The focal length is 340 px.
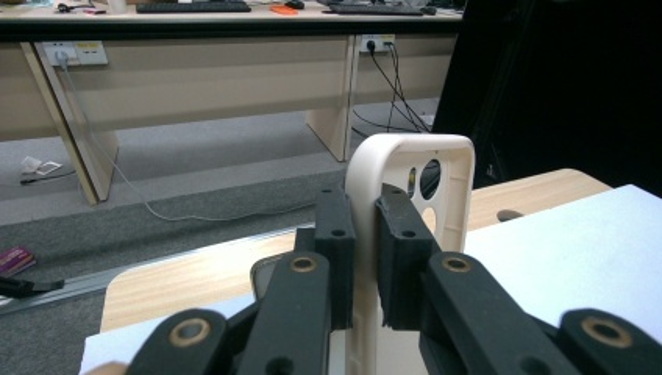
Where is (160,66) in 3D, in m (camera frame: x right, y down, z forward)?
(-0.678, -0.482, 1.338)

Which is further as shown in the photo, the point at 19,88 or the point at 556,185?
the point at 19,88

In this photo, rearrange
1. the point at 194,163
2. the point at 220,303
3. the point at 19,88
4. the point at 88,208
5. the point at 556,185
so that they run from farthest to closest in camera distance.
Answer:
the point at 194,163, the point at 88,208, the point at 19,88, the point at 556,185, the point at 220,303

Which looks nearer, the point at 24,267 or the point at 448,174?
the point at 448,174

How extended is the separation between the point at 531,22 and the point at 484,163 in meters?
0.574

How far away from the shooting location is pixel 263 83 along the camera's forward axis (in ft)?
4.988

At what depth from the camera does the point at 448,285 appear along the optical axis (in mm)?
65

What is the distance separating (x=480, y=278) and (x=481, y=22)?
1449 millimetres

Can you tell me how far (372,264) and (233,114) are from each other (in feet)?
5.167

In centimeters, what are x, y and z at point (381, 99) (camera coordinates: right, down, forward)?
(26.4, -45.6, 174.8)

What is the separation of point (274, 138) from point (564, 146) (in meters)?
1.501

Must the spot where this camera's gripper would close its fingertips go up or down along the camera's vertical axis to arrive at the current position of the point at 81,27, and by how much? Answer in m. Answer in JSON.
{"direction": "up", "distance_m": 0.524}

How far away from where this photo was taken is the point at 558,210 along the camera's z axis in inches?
19.89

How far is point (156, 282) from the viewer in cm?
39.4

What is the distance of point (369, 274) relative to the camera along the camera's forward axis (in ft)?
0.319

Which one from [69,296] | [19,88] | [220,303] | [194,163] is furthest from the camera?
[194,163]

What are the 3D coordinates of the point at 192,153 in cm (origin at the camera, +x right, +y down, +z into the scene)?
(-77.9, -19.1, 191.4)

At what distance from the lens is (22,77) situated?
119.0 cm

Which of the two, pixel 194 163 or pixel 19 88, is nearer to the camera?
pixel 19 88

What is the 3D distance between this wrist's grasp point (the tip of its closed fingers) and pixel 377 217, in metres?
0.017

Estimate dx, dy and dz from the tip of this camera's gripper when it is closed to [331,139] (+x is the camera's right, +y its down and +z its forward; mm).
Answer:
(-3, -278, 1808)

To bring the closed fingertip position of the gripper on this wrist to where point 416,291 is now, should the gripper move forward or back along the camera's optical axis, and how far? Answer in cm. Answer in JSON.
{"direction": "back", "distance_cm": 3.3}

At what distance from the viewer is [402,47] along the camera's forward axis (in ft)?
5.248

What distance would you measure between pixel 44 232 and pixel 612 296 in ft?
5.824

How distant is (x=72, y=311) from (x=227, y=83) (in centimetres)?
100.7

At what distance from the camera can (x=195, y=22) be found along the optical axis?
1.163 metres

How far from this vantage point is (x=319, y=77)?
158.8 cm
